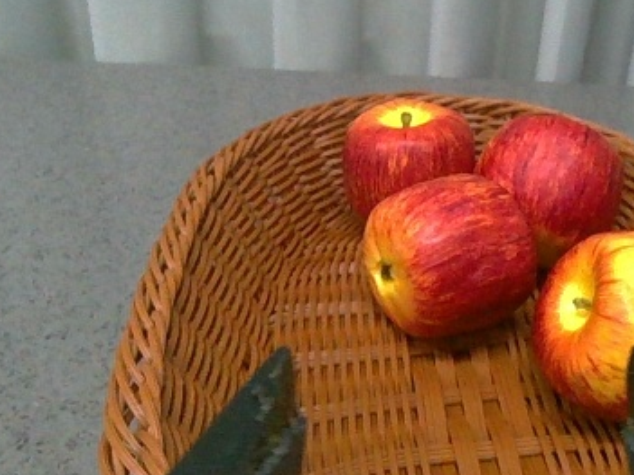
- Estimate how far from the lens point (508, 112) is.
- 39.7 cm.
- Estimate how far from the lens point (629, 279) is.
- 23.5 cm.
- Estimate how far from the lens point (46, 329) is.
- 34.6 cm.
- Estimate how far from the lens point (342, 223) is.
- 39.9 cm.
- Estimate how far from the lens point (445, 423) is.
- 27.2 cm.
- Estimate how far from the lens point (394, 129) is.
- 34.2 cm.
